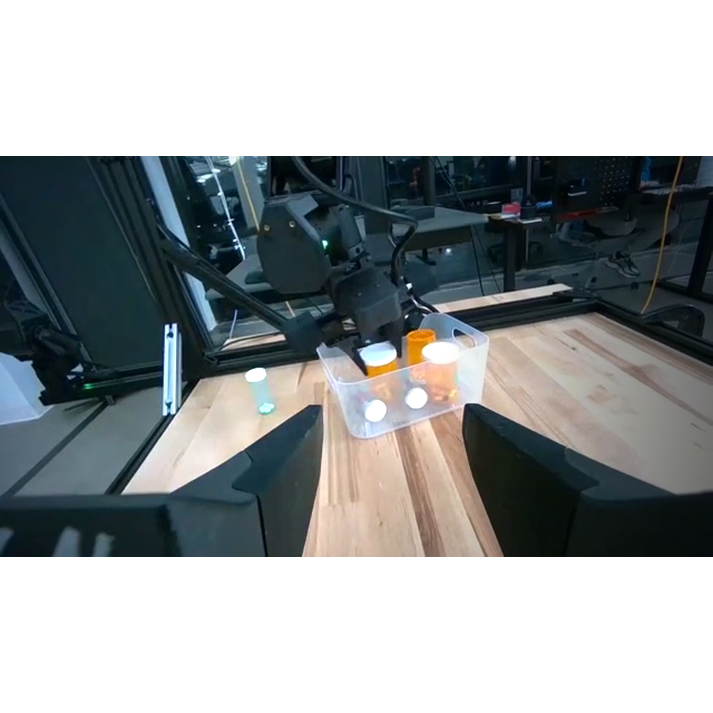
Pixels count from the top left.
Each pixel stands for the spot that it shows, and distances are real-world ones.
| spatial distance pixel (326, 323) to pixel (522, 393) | 26.4 centimeters |
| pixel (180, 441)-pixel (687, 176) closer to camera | pixel (180, 441) |
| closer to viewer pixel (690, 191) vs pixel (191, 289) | pixel (191, 289) |
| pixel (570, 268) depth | 339.1 centimeters |
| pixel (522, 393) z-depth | 45.5 centimeters |
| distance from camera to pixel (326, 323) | 39.1 centimeters |
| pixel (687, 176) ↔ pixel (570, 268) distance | 121.3 centimeters |
